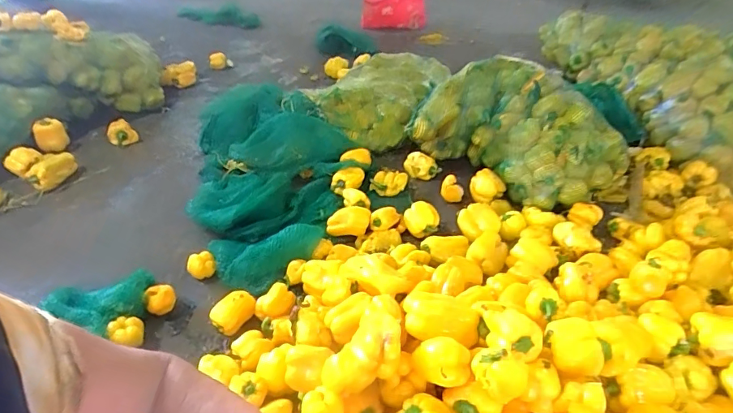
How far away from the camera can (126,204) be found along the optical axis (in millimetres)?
1332

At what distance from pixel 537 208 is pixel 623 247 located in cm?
24.5

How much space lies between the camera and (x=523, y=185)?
4.273 feet

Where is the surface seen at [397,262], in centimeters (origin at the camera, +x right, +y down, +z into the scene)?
(7.4, 13.3, 107.6)

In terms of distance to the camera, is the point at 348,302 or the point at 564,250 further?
the point at 564,250

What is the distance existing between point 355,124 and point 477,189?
0.50m

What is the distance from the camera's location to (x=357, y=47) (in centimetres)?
244.4

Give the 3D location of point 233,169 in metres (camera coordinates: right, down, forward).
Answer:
(-0.419, -0.117, 1.426)

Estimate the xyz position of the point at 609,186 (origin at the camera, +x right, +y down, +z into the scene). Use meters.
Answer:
(0.757, -0.063, 1.410)

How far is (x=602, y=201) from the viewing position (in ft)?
4.67

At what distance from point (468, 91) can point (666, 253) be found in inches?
28.49

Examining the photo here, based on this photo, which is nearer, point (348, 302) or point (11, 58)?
point (348, 302)

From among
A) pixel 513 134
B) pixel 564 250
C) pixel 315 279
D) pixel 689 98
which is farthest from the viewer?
pixel 689 98

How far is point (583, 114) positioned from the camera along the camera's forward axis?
4.433 ft

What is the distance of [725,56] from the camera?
5.584 feet

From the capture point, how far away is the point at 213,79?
2145mm

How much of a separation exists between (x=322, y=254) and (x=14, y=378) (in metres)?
0.87

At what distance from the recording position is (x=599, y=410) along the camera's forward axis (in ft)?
2.08

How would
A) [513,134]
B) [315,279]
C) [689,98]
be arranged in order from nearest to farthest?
[315,279]
[513,134]
[689,98]

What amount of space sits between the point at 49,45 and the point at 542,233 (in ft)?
5.98

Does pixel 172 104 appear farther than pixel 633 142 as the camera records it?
Yes

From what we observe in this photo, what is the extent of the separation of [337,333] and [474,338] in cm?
24.3

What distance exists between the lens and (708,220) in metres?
1.21
